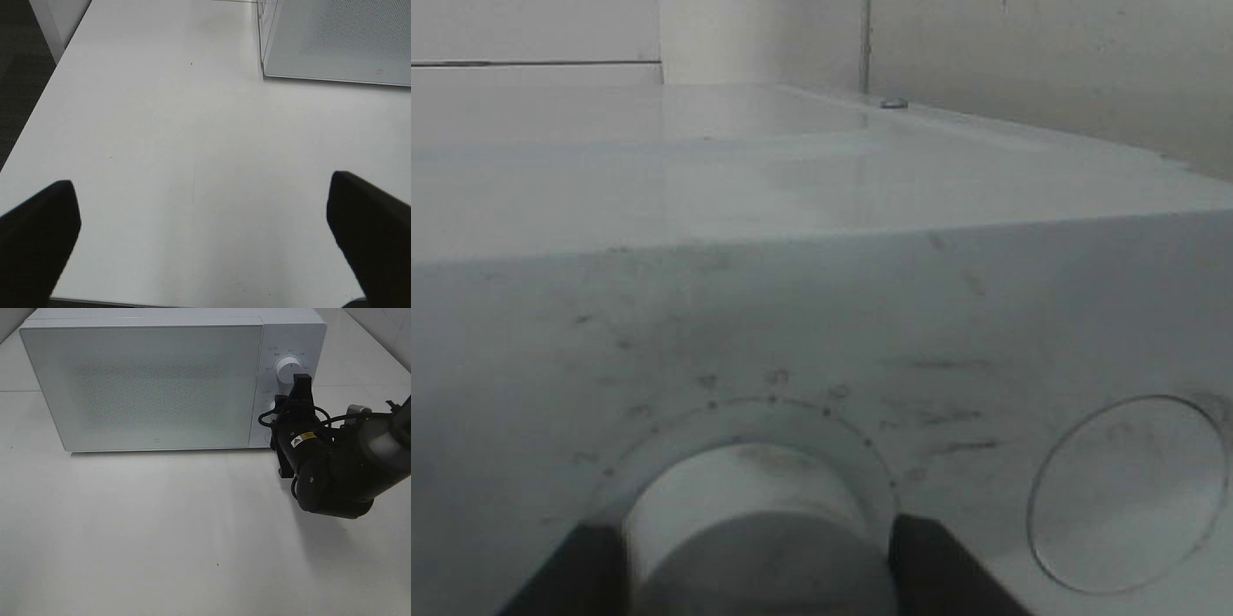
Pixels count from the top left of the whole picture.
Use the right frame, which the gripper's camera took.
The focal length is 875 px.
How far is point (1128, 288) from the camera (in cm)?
12.8
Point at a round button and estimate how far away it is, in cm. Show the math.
Position in the image: (1129, 493)
Edges: (1041, 566), (1213, 424)
Span in pixels = √((1213 − 1041)² + (566 − 424)²) = 223 px
True span ≈ 3.5 cm
Distance from the camera = focal length × true span / span in pixels = 875 × 3.5 / 223 = 13.7 cm
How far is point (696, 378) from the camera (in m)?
0.117
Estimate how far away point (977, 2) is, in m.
0.271
